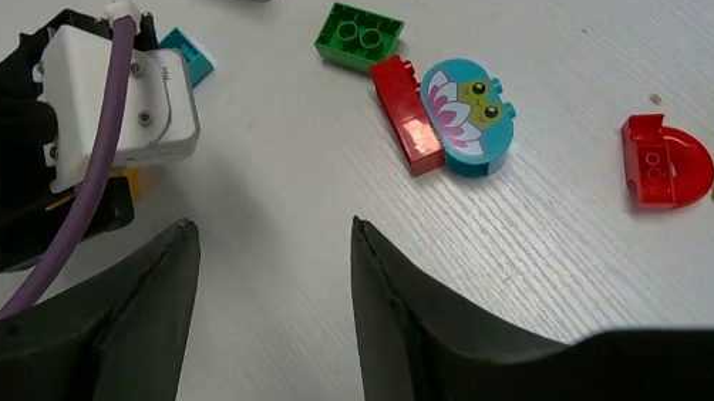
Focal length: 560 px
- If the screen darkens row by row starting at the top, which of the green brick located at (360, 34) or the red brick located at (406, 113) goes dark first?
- The green brick.
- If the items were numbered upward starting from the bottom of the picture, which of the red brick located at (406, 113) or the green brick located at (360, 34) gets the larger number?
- The green brick.
